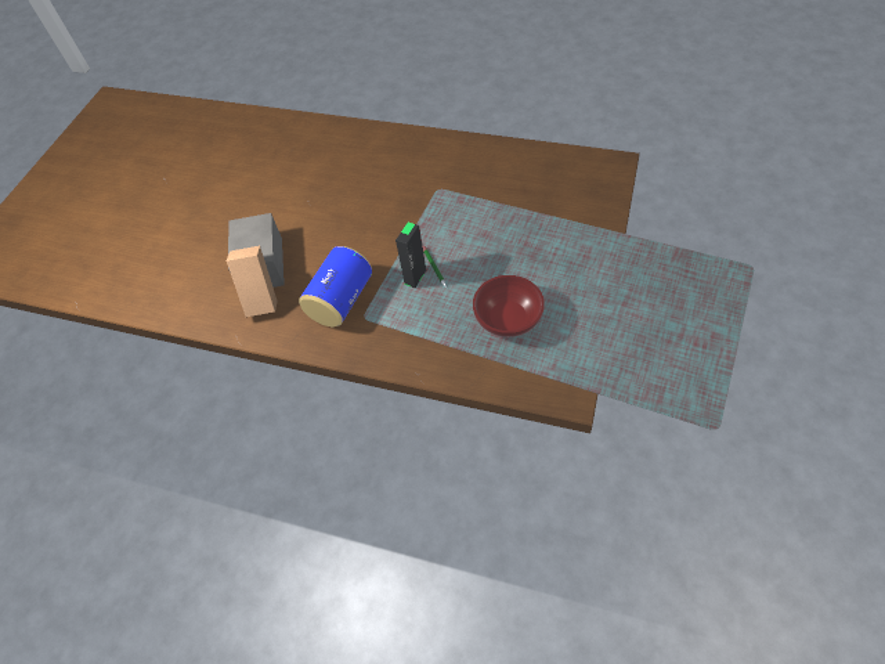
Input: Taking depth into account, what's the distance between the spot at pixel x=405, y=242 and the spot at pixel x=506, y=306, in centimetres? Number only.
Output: 18.8
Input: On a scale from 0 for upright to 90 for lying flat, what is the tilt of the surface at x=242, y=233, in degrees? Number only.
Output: 90
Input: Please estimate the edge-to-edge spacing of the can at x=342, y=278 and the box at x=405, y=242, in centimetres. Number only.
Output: 4.9
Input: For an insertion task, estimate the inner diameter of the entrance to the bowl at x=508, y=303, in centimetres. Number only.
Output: 10.0
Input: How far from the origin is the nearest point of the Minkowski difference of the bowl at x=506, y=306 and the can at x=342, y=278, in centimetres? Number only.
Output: 17.2
